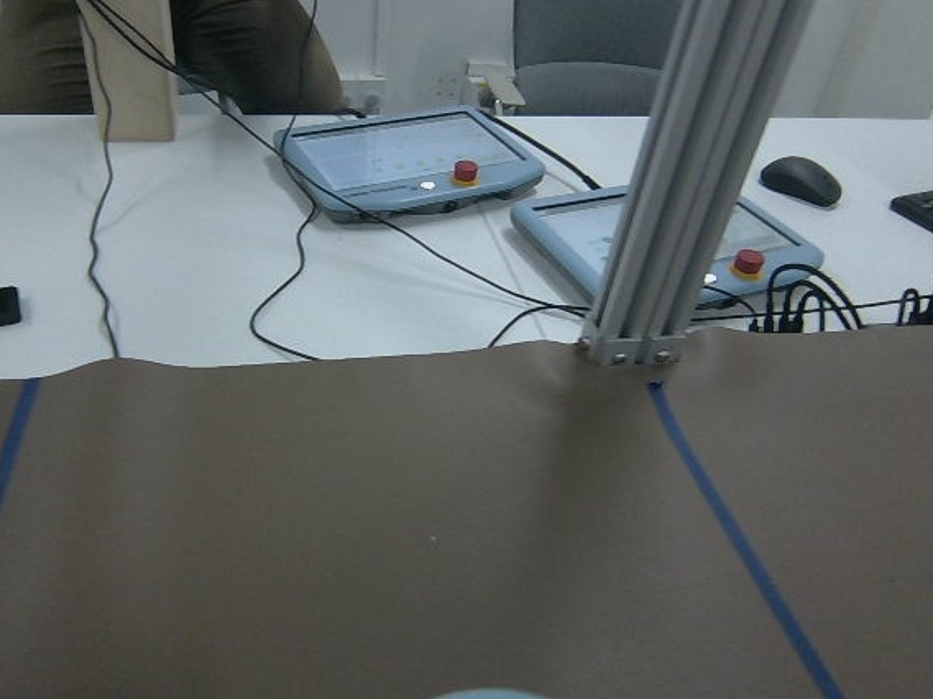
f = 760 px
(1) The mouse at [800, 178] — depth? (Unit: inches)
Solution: about 39.3 inches
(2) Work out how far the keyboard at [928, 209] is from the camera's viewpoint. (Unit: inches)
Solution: about 38.5 inches
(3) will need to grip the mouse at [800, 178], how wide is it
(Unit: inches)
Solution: about 2.3 inches
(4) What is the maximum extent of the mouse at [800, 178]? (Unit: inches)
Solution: about 4.0 inches
